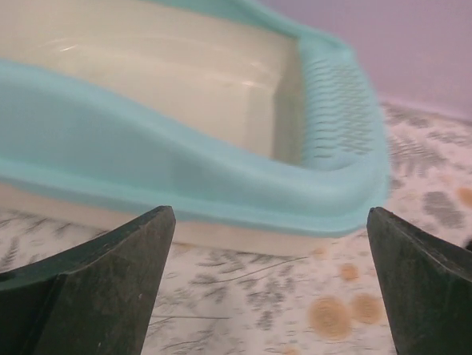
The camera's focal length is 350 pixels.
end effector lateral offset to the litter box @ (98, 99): Left 11 cm
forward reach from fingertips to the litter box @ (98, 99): 9 cm
